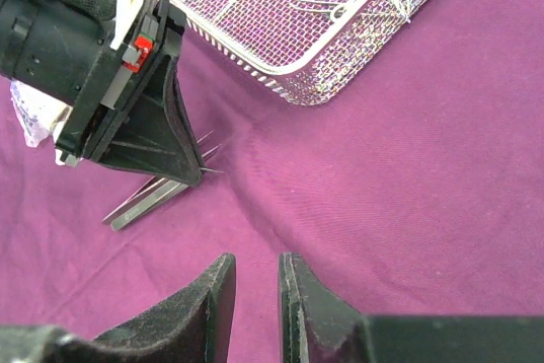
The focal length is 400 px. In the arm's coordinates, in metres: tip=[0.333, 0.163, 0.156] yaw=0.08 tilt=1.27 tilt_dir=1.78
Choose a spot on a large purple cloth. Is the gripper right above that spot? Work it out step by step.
Large purple cloth: at (437, 191)
Spot straight below the gripper: (336, 306)
Offset right in the image ≈ 0.074 m
Offset up in the image ≈ 0.071 m
Image right, in the arm's axes = (cos(yaw), sin(yaw)) = (cos(0.08), sin(0.08)) = (0.997, 0.080)
Image up, in the arm's axes = (-sin(yaw), cos(yaw)) = (-0.080, 0.997)
Move = offset right × image right + offset up × image up = 0.074 × (0.997, 0.080) + 0.071 × (-0.080, 0.997) = (0.068, 0.077) m
New position = tip + move = (0.333, 0.163) + (0.068, 0.077) = (0.401, 0.240) m
Distance to move = √(0.068² + 0.077²) = 0.103 m
Lined up (within 0.02 m)? 0.103 ≥ 0.02, so no
